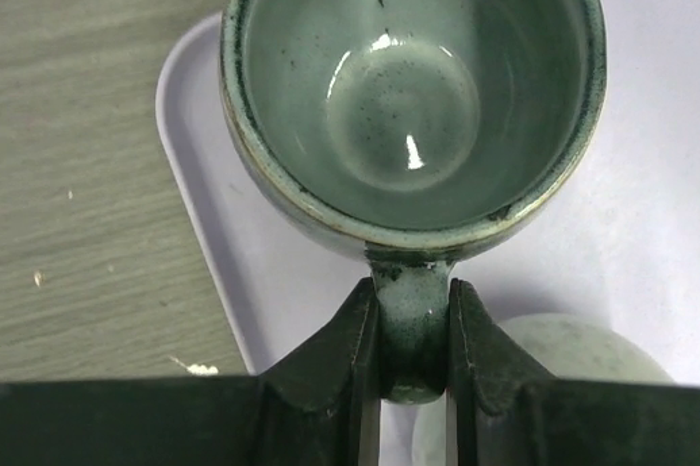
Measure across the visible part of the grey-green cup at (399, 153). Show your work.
Actual size ~ 7.1 cm
Edge pixels: (241, 153), (581, 153)
Size in the image = 581 - 241 = 340 px
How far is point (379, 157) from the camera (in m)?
0.150
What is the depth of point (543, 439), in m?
0.046
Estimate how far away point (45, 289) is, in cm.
19.4
